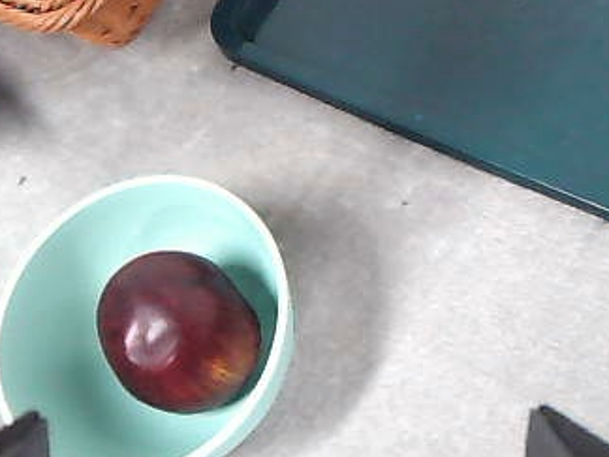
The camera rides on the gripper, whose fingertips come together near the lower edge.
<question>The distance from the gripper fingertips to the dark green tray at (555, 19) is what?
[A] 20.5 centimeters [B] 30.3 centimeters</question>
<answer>[B]</answer>
